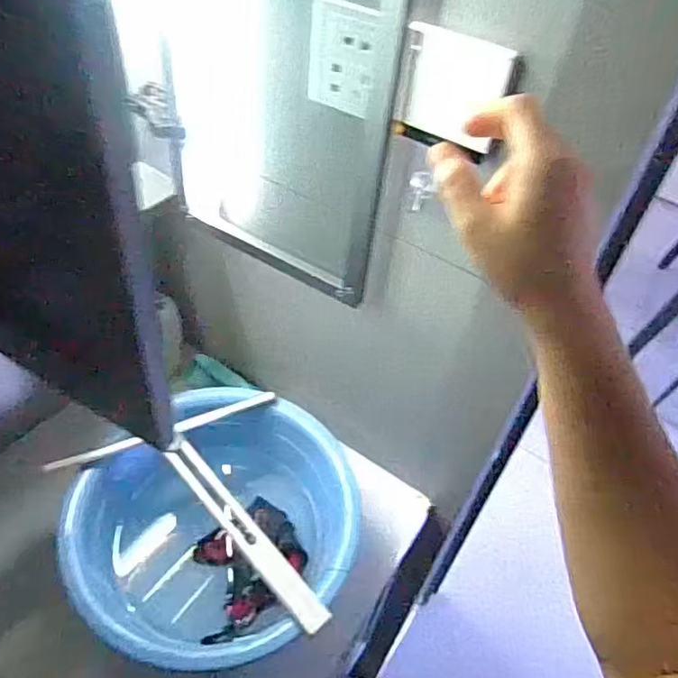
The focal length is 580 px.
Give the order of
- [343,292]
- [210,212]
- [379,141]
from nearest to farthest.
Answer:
[379,141], [343,292], [210,212]

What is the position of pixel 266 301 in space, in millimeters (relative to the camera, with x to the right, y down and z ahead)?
(-101, -53, 805)

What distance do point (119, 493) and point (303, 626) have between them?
0.289 metres

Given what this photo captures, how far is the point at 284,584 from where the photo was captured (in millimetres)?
607

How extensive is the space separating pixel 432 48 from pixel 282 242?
27.2cm

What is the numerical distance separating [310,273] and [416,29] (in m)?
0.272

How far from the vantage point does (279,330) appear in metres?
0.826

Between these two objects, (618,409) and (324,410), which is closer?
(618,409)

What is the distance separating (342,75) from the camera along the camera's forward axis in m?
0.486

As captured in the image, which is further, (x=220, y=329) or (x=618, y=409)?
(x=220, y=329)

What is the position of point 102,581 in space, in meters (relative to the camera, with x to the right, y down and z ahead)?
(-0.257, 0.263, 0.643)

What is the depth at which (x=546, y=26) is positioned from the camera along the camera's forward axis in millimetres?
388

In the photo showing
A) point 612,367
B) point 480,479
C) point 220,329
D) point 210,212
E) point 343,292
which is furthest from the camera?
point 220,329

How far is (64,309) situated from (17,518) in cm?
36.0

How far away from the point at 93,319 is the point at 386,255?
0.335 meters

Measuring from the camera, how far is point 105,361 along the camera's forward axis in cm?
67.0

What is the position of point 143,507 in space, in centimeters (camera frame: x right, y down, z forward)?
(-24.6, 21.0, 74.1)

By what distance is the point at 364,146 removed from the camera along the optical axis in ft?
1.608

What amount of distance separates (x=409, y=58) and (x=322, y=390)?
504 millimetres

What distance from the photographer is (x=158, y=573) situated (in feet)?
2.287

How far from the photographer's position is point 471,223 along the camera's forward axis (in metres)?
0.317

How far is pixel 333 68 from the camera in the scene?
48.6 cm
